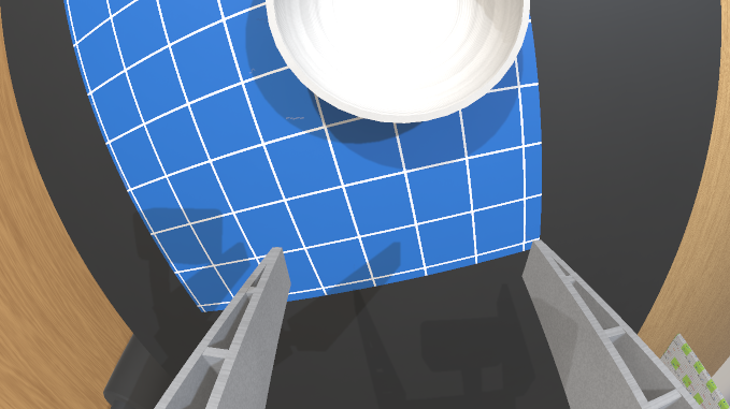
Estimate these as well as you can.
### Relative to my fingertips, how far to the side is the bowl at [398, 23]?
Left 0.2 centimetres

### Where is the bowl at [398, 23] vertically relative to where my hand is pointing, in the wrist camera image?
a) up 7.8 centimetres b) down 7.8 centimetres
a) up 7.8 centimetres

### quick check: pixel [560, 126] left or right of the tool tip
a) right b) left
a) right

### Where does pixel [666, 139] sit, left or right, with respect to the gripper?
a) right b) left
a) right

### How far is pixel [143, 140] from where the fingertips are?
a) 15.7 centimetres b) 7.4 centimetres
a) 15.7 centimetres

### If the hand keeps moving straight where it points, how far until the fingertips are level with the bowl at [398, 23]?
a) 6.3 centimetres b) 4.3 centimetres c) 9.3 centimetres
a) 6.3 centimetres

